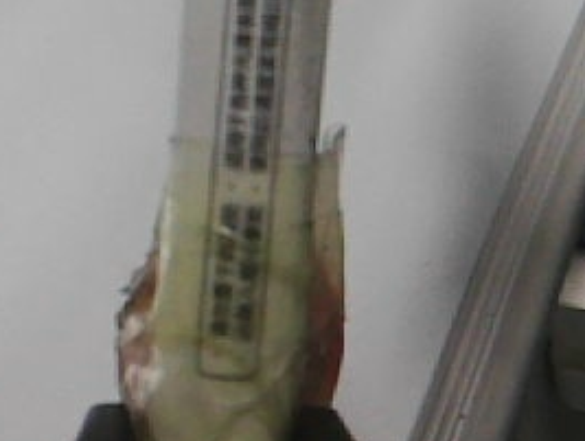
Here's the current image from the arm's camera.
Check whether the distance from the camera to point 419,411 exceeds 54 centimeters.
no
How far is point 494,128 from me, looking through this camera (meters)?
0.281 meters
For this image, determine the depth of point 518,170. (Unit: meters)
0.279 meters
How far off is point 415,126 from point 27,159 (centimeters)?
10.4 centimeters
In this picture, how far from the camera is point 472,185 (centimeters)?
26.9 centimeters
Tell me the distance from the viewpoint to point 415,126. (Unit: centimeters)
26.7 centimeters
